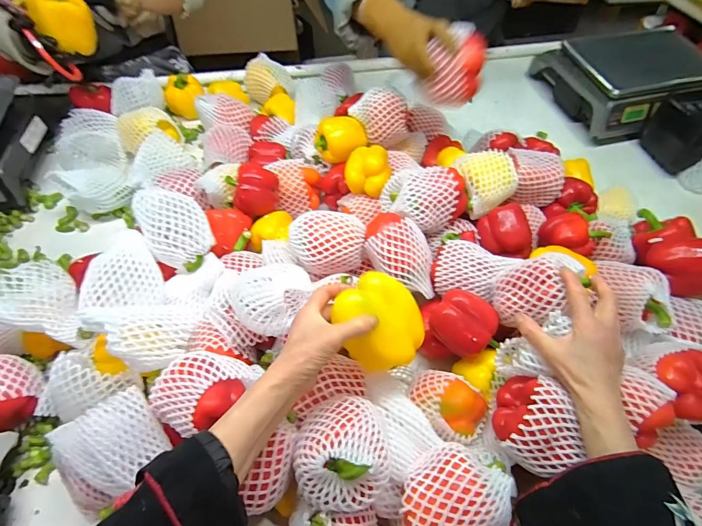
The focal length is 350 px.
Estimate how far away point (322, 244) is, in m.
0.492
